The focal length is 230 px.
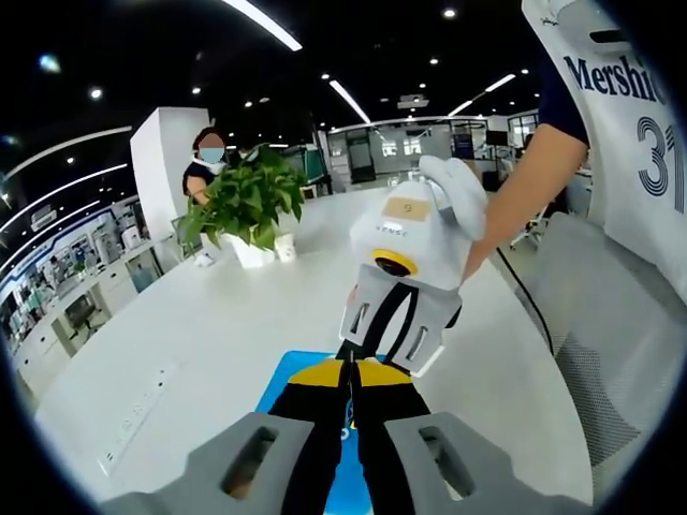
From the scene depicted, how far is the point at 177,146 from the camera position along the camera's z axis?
2.191 metres

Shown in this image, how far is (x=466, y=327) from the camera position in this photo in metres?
0.287

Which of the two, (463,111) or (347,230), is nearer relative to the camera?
(347,230)

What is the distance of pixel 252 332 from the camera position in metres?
0.364

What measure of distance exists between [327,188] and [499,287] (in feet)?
5.500

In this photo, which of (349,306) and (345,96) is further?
(345,96)

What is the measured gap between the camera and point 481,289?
1.171ft

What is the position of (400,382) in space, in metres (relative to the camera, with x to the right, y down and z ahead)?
(0.023, 0.053, 0.085)

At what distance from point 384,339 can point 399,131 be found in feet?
18.716

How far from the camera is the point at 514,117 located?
3.699m

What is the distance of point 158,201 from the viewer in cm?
224.2

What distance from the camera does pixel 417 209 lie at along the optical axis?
118 millimetres

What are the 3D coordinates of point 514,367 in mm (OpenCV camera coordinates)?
(206, 134, 198)

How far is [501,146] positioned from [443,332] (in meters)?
5.120

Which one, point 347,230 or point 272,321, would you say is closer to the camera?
point 272,321

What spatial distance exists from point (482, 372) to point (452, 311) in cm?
14.5

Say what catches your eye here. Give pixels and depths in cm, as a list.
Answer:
- potted plant [248, 197]: 48.5 cm

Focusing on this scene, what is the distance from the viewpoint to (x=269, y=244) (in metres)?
0.556
